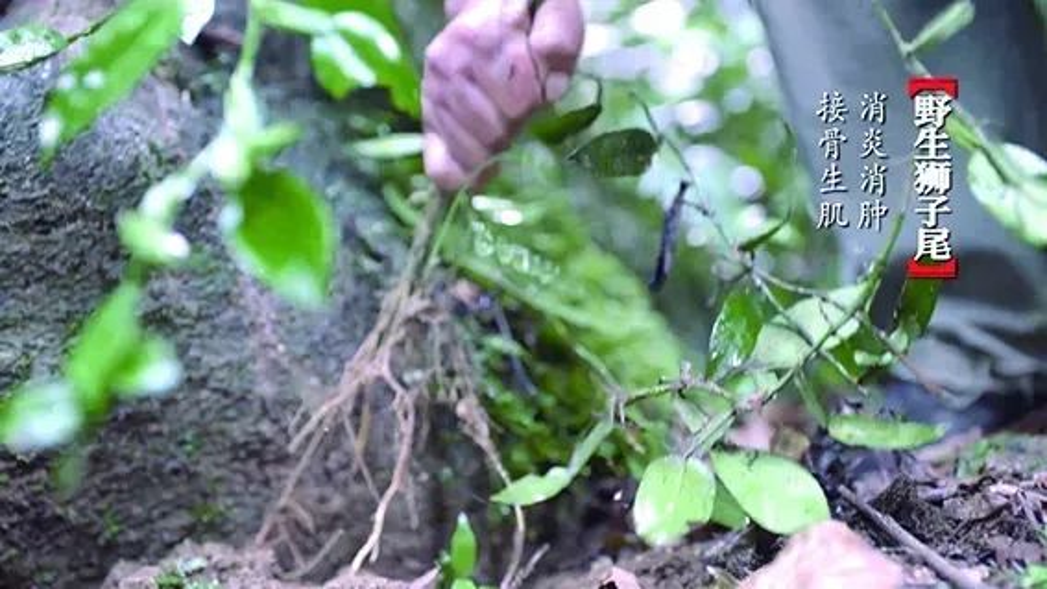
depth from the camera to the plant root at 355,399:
105.9 cm
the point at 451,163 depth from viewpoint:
101.4 cm
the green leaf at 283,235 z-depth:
64.8 cm
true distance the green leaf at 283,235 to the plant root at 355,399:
41.9 cm
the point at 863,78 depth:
107.9 cm
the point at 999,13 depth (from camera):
106.5 cm
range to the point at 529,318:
117.4 cm
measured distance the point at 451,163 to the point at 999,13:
33.8 cm
